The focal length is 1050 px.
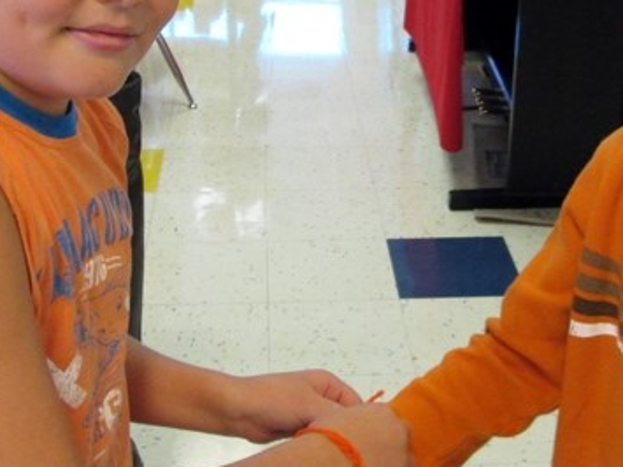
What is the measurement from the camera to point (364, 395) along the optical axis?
7.38 feet

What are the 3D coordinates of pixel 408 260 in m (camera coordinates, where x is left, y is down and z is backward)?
(-0.26, 0.07, -2.81)

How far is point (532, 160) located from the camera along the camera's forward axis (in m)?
3.04

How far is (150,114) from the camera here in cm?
377

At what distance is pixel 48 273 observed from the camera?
2.73 feet

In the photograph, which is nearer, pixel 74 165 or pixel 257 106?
pixel 74 165

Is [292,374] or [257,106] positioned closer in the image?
[292,374]

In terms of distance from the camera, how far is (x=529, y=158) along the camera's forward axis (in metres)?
3.04

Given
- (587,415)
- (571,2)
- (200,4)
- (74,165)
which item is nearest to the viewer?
(74,165)

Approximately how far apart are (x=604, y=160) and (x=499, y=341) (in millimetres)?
237

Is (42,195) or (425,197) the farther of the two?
(425,197)

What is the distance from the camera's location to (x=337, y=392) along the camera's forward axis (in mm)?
1235

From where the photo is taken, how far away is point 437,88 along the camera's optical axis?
3.17 m

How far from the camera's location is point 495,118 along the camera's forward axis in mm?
3731

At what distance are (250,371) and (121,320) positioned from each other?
135 cm

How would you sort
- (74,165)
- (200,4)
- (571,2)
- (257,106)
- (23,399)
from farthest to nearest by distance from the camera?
(200,4), (257,106), (571,2), (74,165), (23,399)

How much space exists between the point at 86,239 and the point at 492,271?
6.50ft

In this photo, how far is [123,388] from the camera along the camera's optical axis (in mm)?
1055

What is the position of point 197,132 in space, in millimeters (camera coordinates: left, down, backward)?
(393, -350, -3625)

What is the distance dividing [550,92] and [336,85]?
126 centimetres

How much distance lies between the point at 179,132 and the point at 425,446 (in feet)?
8.55

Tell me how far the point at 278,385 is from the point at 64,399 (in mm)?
361

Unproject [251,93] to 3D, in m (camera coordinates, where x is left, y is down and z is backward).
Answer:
(0.23, -0.53, -3.98)
